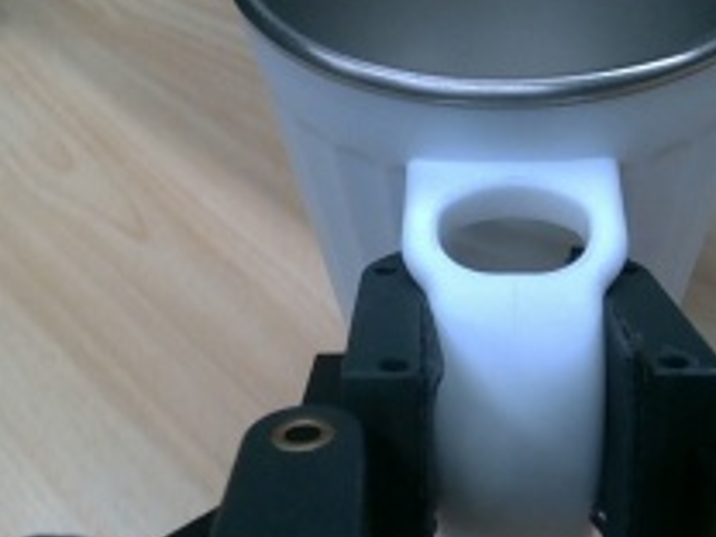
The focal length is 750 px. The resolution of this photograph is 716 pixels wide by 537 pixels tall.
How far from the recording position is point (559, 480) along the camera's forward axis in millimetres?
78

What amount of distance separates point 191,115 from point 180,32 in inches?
2.01

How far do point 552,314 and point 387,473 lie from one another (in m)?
0.023

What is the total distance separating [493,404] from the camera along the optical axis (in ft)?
0.251

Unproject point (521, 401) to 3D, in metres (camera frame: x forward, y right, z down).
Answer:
(0.076, 0.017, 0.014)

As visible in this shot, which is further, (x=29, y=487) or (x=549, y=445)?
(x=29, y=487)

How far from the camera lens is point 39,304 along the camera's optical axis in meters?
0.251

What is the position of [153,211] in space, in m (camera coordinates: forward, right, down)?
(0.266, -0.069, -0.020)

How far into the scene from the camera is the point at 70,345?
9.44 inches

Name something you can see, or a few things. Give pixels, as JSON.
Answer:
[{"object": "mug", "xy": [518, 32]}]

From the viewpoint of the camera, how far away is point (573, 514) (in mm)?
80

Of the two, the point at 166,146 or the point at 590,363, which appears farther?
the point at 166,146

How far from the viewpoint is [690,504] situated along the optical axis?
7.1 cm

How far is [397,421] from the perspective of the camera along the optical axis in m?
0.072

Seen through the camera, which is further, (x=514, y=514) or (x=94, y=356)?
(x=94, y=356)

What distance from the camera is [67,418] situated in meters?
0.226

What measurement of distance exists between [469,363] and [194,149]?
220 mm

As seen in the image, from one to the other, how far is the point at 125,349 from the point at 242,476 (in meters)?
0.183
